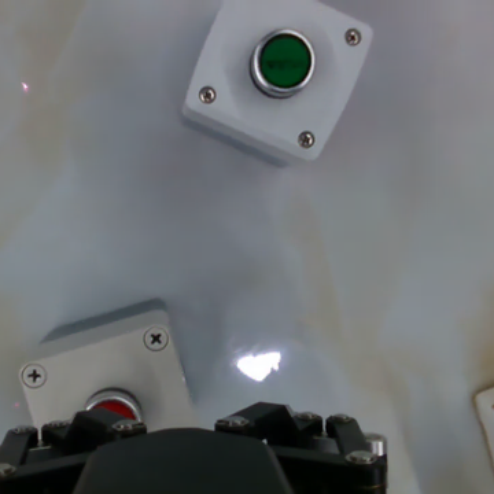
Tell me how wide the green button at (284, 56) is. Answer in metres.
Around 0.024 metres
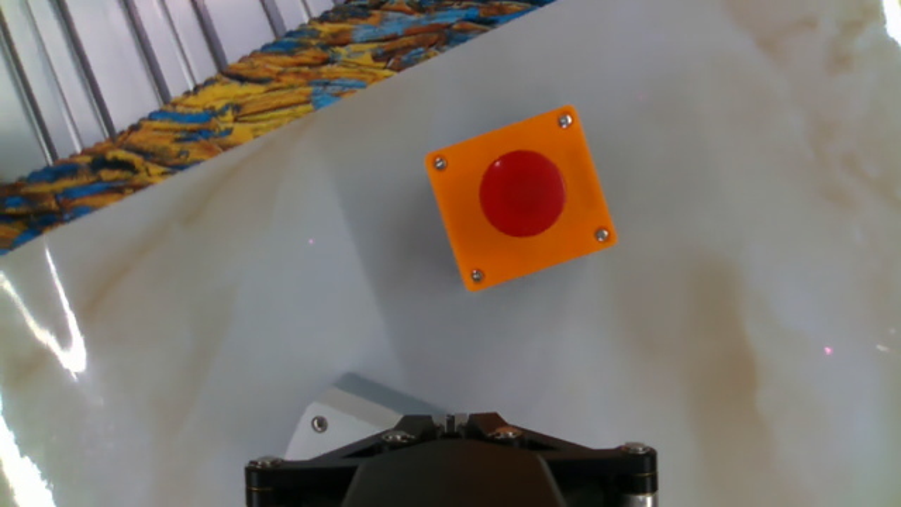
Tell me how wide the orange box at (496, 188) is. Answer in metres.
Around 0.077 metres
